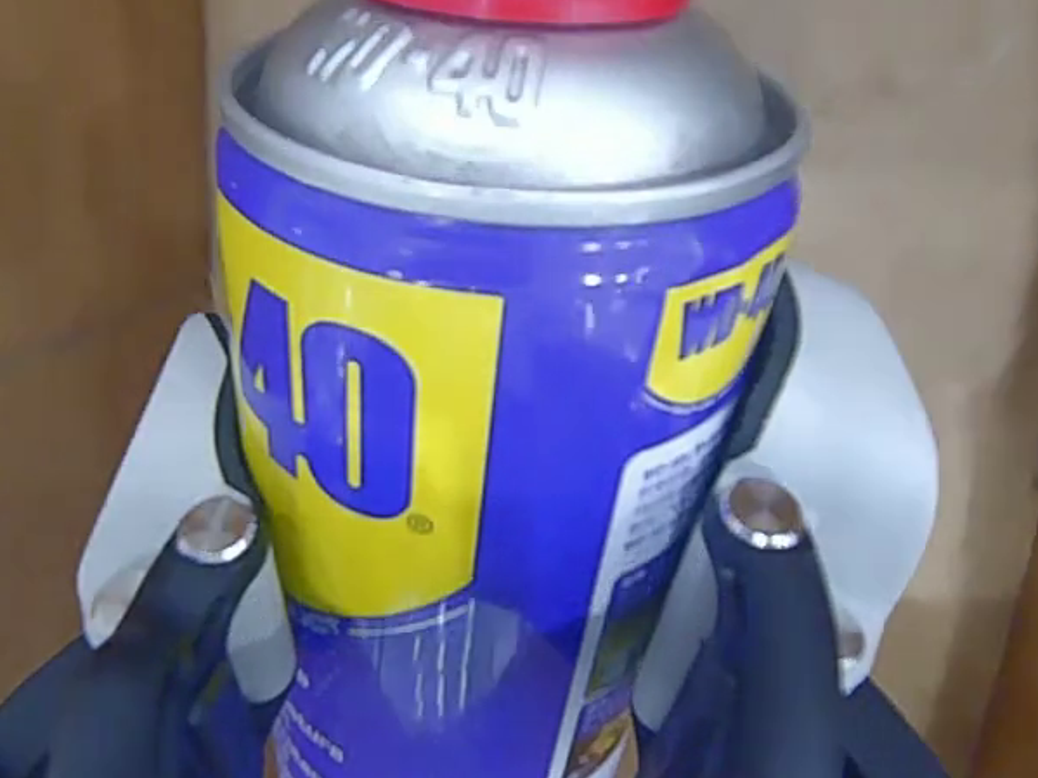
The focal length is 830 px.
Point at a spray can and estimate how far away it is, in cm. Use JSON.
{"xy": [508, 193], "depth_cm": 7.0}
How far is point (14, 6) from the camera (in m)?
0.144
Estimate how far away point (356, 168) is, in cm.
7.3
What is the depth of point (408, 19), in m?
0.077
